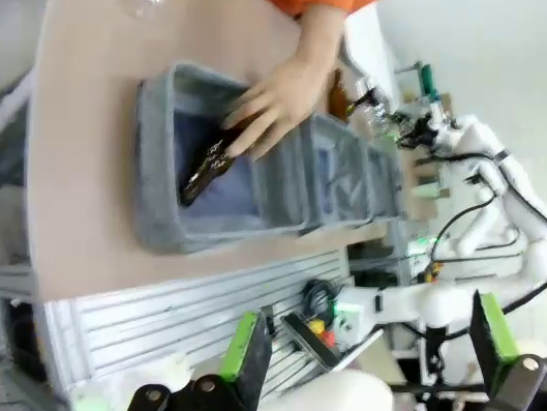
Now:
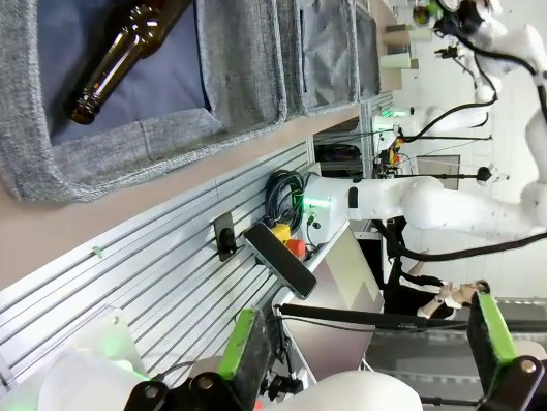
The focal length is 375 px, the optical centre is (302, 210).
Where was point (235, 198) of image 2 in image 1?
[276, 294]
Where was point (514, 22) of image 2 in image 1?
[539, 138]
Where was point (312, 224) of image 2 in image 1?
[344, 326]
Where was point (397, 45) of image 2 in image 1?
[428, 176]
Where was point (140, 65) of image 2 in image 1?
[214, 182]
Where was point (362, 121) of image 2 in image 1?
[398, 247]
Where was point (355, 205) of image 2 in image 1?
[380, 309]
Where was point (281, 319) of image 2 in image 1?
hidden
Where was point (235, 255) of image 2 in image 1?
[274, 340]
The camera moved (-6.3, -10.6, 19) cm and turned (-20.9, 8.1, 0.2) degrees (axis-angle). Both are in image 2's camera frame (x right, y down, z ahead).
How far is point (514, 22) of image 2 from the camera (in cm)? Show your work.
In image 1: (539, 138)
Lens distortion: too large to triangulate
Depth ≈ 267.0 cm
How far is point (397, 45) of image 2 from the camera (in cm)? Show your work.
In image 1: (428, 176)
Lens distortion: too large to triangulate
Depth ≈ 200.0 cm
